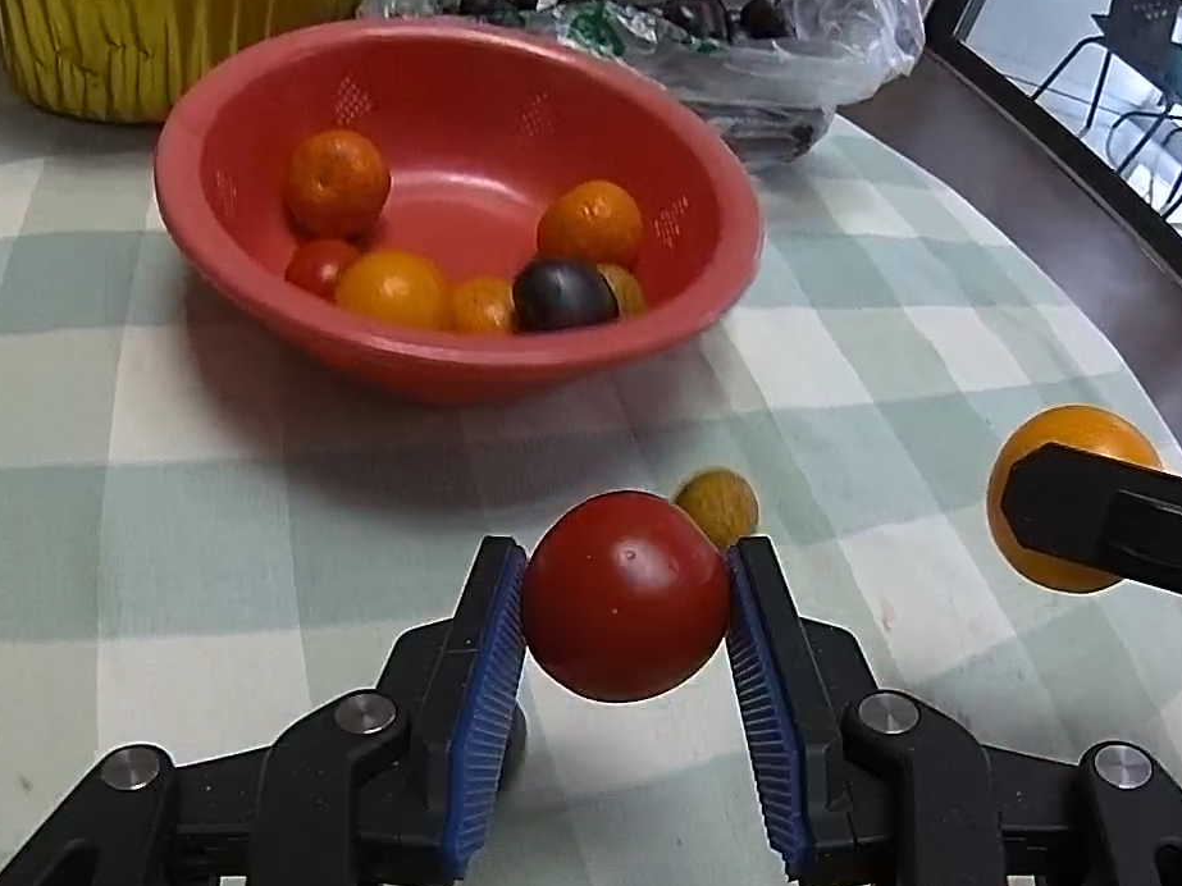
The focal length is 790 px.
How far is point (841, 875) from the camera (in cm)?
6.5
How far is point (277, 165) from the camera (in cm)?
26.5
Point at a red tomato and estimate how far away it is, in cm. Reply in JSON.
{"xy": [623, 596], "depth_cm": 10.6}
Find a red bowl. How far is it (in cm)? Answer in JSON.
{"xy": [488, 122], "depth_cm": 31.7}
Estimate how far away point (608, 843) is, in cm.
16.0
